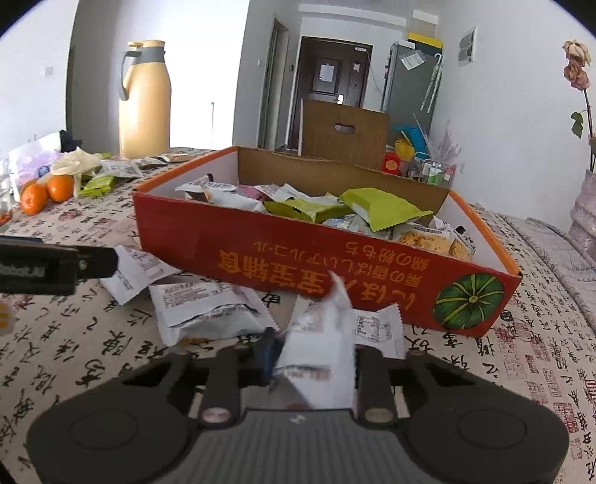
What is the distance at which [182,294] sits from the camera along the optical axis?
18.4cm

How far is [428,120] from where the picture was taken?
7.999 ft

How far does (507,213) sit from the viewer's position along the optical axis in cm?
100.9

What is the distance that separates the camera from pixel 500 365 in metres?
0.179

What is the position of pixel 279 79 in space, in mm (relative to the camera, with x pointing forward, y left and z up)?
(3292, 279, 2712)

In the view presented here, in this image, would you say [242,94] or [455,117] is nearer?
[455,117]

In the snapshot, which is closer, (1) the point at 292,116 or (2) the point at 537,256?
(2) the point at 537,256

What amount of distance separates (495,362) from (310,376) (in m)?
0.191

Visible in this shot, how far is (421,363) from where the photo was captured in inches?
3.09

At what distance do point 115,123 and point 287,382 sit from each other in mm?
3883

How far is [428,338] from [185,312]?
0.183 metres

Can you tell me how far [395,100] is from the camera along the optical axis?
2.424 meters

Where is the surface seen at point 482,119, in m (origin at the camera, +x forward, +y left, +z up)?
(1.281, -1.156, 0.946)

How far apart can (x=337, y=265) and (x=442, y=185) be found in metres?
2.038

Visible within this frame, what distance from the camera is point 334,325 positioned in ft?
0.343

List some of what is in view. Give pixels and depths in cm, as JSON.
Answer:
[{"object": "orange cardboard box", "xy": [298, 256], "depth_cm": 19.5}, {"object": "white snack packet", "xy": [320, 350], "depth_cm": 9.8}]

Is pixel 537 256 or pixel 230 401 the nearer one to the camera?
pixel 230 401

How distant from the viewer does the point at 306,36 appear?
11.050ft
